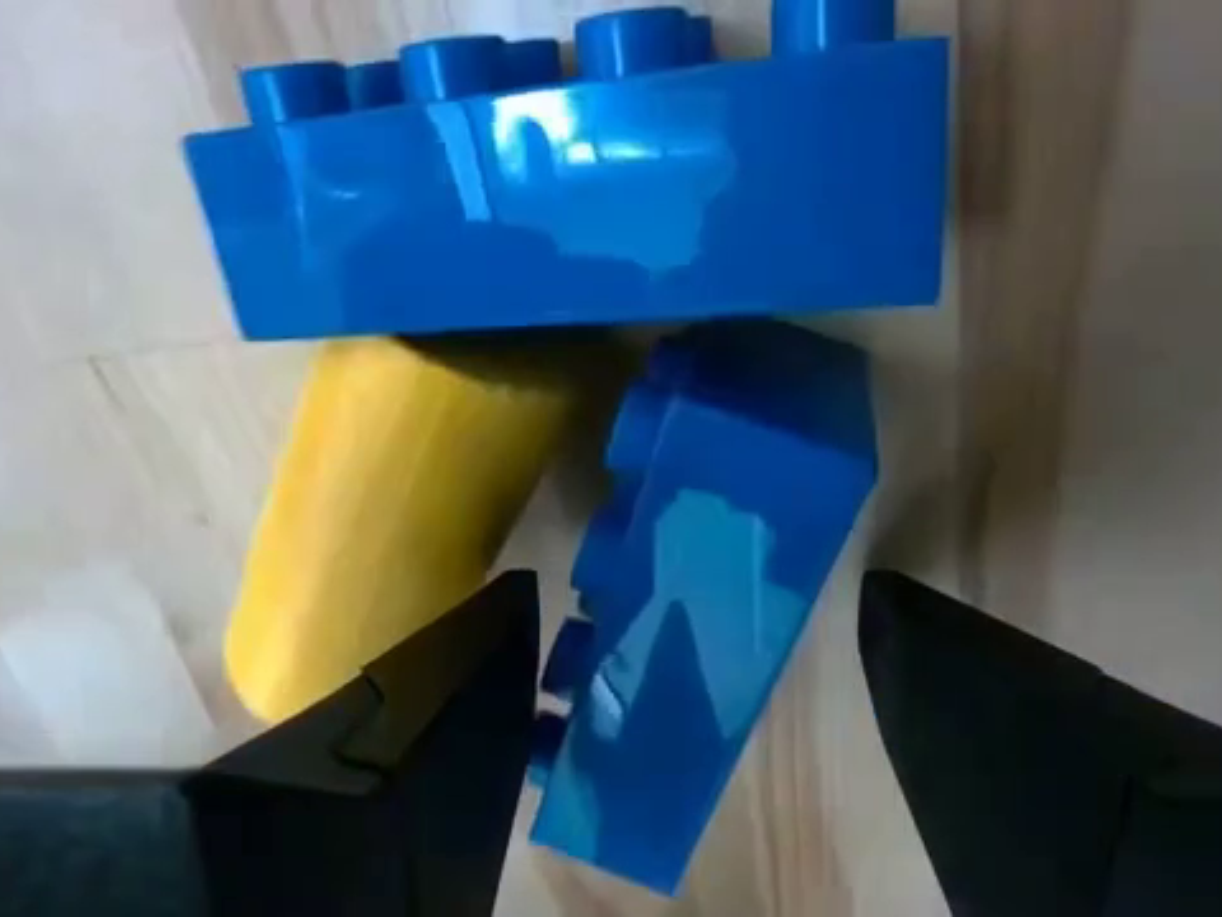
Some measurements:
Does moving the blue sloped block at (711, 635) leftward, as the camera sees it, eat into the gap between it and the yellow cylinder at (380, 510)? Yes
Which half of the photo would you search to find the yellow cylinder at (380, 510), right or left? Left
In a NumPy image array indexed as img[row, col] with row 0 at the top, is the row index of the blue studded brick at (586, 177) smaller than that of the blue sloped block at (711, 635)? Yes
